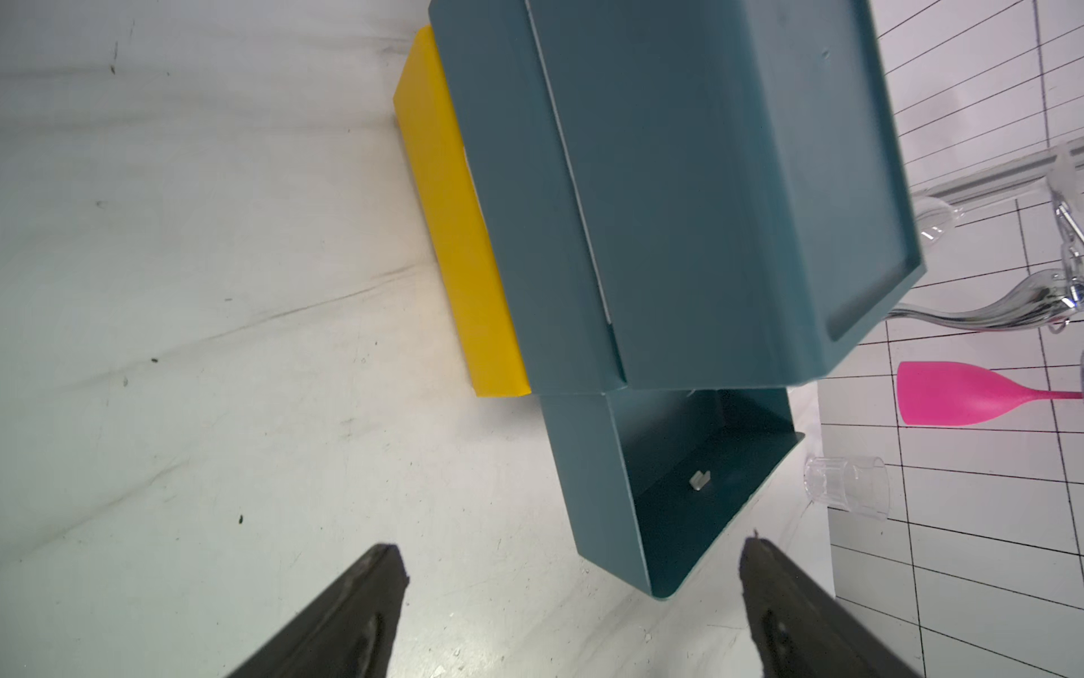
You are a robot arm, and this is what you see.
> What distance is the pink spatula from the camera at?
47.8 cm
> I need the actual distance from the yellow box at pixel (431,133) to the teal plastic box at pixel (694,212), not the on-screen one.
17.7 cm
